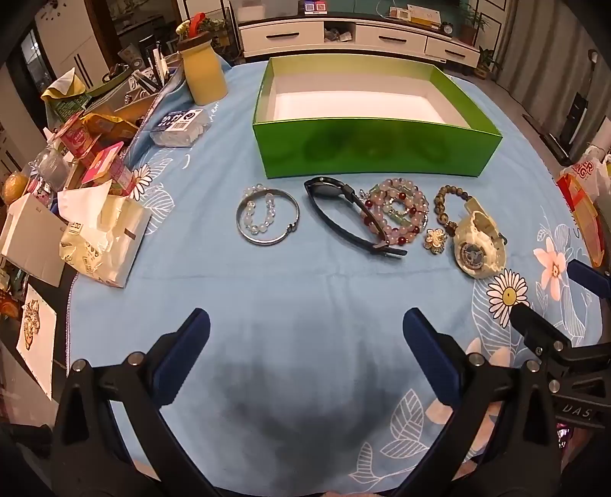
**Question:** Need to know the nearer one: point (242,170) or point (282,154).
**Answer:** point (282,154)

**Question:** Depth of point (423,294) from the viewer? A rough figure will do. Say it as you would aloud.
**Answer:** eighteen centimetres

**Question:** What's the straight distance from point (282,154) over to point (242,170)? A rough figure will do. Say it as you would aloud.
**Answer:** six centimetres

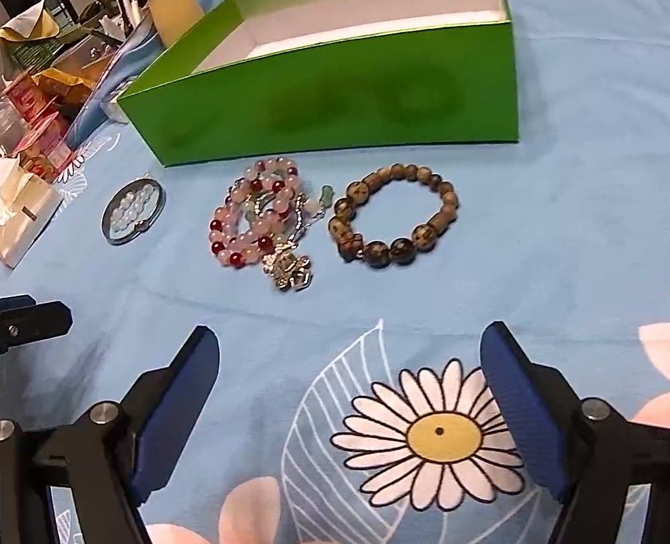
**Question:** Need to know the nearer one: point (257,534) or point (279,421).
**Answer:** point (257,534)

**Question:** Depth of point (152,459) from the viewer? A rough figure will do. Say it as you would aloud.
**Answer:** seven centimetres

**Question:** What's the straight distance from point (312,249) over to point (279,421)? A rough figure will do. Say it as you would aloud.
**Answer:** nine centimetres

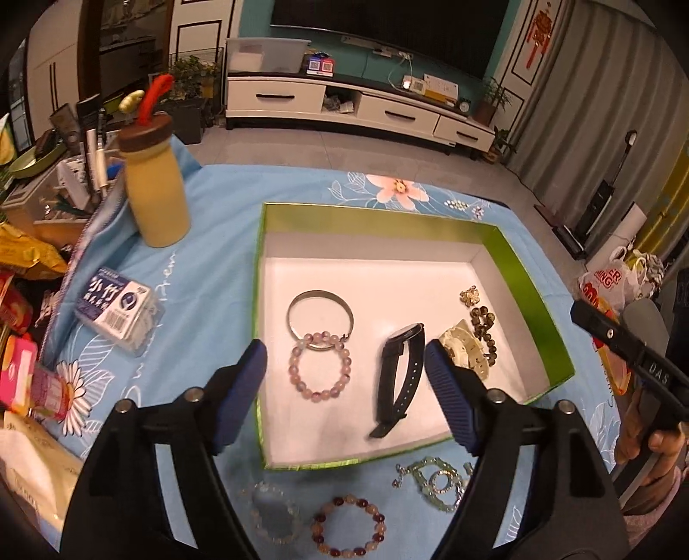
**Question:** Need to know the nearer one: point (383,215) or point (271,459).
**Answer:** point (271,459)

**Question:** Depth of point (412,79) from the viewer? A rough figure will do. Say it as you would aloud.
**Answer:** one hundred fifty-five centimetres

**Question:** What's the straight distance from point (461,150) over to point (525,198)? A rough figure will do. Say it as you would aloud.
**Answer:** seventy centimetres

